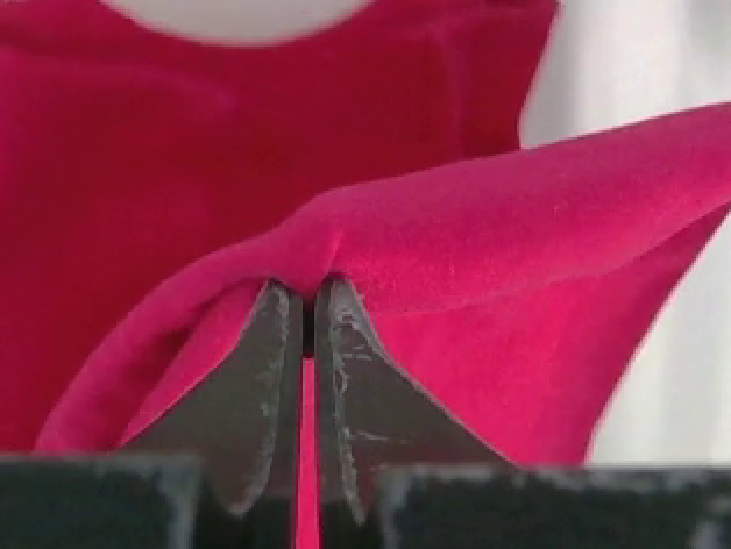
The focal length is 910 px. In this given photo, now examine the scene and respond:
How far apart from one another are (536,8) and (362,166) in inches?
4.44

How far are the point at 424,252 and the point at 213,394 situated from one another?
69 millimetres

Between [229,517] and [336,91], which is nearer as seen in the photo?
[229,517]

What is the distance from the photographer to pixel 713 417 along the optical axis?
0.547 metres

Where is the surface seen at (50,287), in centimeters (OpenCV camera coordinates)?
(-8.9, 0.4, 25.3)

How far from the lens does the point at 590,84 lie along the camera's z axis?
0.398m

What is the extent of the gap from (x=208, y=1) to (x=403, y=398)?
0.638 ft

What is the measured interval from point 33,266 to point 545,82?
22.5 centimetres

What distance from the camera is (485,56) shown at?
0.340m

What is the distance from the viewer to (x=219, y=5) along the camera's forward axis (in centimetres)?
26.1

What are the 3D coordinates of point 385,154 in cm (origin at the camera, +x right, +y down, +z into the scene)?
(0.7, -4.2, 31.2)

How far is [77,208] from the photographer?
250mm

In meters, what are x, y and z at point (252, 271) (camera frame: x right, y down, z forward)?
(-0.018, -0.001, 0.144)

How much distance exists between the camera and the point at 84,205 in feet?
0.824

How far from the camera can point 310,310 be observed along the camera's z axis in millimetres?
130

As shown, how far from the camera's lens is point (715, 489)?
0.035 meters

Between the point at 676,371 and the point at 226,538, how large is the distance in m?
0.498

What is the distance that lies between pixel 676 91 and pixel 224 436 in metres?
0.418

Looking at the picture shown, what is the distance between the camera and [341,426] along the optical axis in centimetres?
8.6

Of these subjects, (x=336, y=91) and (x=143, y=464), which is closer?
(x=143, y=464)
